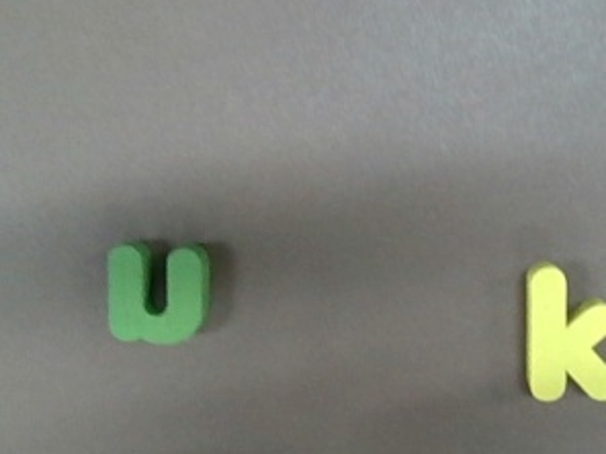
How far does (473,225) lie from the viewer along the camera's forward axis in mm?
191

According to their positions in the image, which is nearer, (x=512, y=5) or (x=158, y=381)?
(x=512, y=5)

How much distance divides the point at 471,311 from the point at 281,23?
0.084m

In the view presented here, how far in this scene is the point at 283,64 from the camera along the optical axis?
0.193 meters

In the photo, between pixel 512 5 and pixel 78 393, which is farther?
pixel 78 393

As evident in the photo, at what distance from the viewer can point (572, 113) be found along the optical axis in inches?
7.27

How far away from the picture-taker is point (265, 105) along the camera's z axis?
19.5cm

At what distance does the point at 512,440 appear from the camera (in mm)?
196

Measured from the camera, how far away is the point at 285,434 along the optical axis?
20.4 cm

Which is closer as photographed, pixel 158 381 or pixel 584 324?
pixel 584 324

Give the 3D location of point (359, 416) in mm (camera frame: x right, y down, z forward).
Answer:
(15, 49, 201)

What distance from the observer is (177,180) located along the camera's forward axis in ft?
0.657

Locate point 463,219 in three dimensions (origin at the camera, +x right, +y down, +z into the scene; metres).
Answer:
(0.039, -0.002, 0.191)

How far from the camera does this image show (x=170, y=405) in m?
0.207

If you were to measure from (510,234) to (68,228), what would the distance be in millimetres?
110

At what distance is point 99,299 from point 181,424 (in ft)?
0.125

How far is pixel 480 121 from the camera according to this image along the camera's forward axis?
0.188 metres

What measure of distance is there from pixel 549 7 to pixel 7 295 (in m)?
0.152

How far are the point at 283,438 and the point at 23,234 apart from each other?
83mm

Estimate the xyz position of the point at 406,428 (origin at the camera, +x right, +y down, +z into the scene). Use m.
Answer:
(0.027, 0.052, 0.200)
